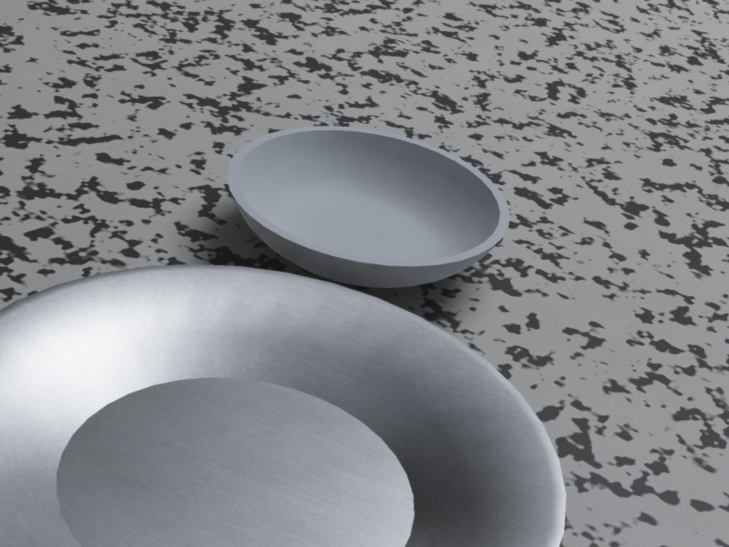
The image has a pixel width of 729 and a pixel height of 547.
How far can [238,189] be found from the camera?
40.1 centimetres

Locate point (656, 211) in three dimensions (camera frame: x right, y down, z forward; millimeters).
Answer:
(102, -22, 481)

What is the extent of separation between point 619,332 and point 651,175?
11.5 cm

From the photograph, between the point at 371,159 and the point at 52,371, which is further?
the point at 371,159

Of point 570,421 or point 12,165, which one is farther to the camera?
point 12,165

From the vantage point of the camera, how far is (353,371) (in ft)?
1.156

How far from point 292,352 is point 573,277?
0.115 metres

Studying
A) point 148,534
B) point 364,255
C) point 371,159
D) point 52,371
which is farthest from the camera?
point 371,159

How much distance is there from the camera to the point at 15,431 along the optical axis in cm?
31.0

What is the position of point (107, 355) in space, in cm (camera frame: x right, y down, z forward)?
(-6.4, 2.0, 34.1)

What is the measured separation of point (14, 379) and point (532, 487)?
0.403 feet

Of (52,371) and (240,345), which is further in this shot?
(240,345)

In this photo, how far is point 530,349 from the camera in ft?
1.285

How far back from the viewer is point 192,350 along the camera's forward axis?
1.151 feet

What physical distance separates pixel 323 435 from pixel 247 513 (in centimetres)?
3.6

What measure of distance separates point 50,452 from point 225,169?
0.163m

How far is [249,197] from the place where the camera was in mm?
414

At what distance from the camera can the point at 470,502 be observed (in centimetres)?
31.4

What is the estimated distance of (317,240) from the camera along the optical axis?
1.367 ft

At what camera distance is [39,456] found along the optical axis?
1.014 feet

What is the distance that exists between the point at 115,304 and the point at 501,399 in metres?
0.101

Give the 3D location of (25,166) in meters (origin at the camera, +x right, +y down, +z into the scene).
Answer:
(-0.107, -0.034, 0.435)

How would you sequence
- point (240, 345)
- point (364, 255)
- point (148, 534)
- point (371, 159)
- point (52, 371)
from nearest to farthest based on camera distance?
point (148, 534)
point (52, 371)
point (240, 345)
point (364, 255)
point (371, 159)
